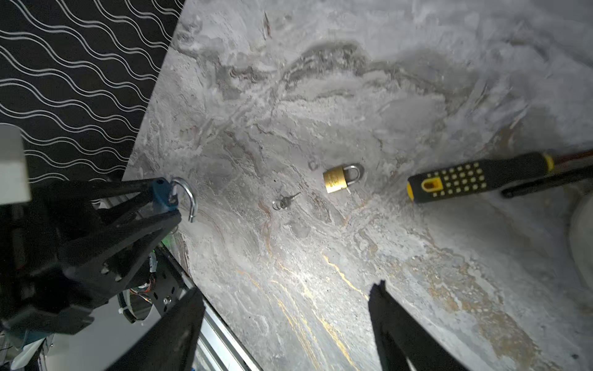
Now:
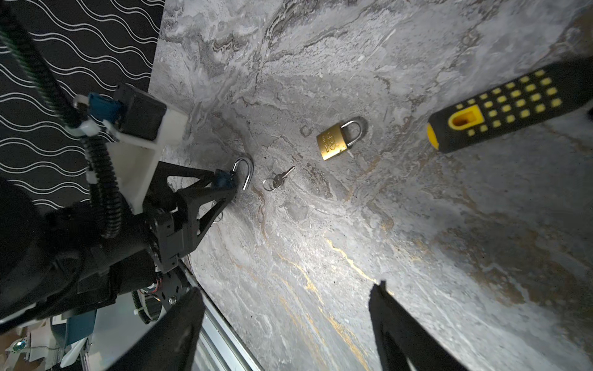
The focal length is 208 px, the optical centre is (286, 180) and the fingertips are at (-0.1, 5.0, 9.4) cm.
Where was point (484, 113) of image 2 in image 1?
[443, 183]
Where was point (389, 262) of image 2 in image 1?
[372, 277]
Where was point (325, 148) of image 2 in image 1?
[330, 184]
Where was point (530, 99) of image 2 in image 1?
[470, 180]
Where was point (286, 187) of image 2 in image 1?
[292, 209]
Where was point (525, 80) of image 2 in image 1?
[468, 167]
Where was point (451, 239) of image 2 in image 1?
[416, 264]
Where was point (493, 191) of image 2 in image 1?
[445, 233]
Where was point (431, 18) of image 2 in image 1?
[415, 104]
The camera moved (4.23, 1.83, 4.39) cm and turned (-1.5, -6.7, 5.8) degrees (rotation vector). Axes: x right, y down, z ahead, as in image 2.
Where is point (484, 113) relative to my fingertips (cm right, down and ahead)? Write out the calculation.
Same point in image 1: (443, 183)
Lens distortion: small, but non-square pixels can throw off triangulation
Depth by eye: about 11.4 cm
Right of the camera: about 11.0 cm
Down from the camera: about -3.4 cm
Offset = (right, down, depth) - fingertips = (11.0, -3.4, 11.4) - (-0.1, 5.0, 9.4) = (11.1, -8.4, 2.0) cm
If I closed now, would that point be between the fingertips? no
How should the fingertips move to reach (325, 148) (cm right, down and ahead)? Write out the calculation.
Same point in image 1: (330, 184)
Lens distortion: small
Without the rotation = (330, 184) rotated by (1.5, 6.7, -5.8) degrees = (356, 173)
Shift in x = 356 - 325 = 31 px
Pixels from centre = 356 - 286 = 70 px
Depth = (focal length * move right - pixels from centre * move ahead) / shift = (208 * 4.23 - 70 * 4.39) / 31 = (879.84 - 307.3) / 31 = 572.54 / 31 = 18.5 cm
Right of the camera: about 3.5 cm
Down from the camera: about -2.6 cm
Offset = (right, down, depth) - fingertips = (3.5, -2.6, 18.5) - (-0.1, 5.0, 9.4) = (3.6, -7.6, 9.1) cm
If I closed now, would that point be between the fingertips? no
